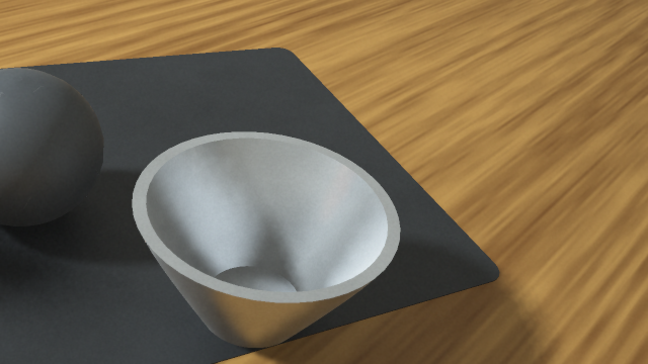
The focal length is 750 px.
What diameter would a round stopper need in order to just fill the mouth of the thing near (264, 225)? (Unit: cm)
8
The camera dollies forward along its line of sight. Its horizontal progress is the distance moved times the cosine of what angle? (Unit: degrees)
35
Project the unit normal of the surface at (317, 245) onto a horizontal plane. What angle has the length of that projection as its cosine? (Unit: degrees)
28
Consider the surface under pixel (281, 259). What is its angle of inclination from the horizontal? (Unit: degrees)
61
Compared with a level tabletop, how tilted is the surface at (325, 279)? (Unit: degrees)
62
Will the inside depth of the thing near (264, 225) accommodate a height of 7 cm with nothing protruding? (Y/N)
N
